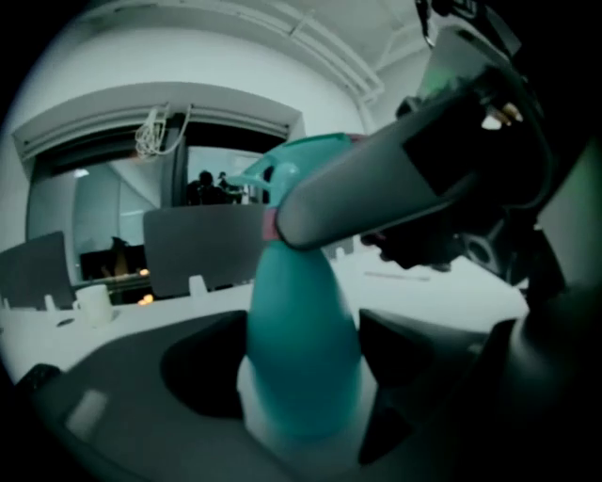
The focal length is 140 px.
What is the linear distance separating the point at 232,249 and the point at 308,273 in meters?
0.388

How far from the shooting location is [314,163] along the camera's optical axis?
0.307 ft

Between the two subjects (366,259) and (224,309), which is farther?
(366,259)

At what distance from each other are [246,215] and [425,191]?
43.7 cm

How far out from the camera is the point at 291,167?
0.089 meters

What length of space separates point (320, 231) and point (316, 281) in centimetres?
2.5

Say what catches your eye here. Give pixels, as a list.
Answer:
- spray bottle (301,359)

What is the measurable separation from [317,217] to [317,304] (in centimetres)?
4.0

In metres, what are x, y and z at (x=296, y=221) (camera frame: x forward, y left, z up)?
(0.066, 0.003, 0.009)

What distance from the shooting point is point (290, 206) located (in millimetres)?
67

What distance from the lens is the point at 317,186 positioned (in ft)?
0.185

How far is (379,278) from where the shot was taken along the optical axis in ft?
1.125

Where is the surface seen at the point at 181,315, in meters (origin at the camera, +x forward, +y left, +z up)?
(0.224, 0.257, -0.157)

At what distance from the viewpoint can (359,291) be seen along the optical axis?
28.8 cm

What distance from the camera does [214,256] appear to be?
36.4 centimetres

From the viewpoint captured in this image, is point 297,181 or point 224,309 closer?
point 297,181

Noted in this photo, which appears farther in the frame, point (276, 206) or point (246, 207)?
point (246, 207)

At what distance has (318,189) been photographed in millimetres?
56
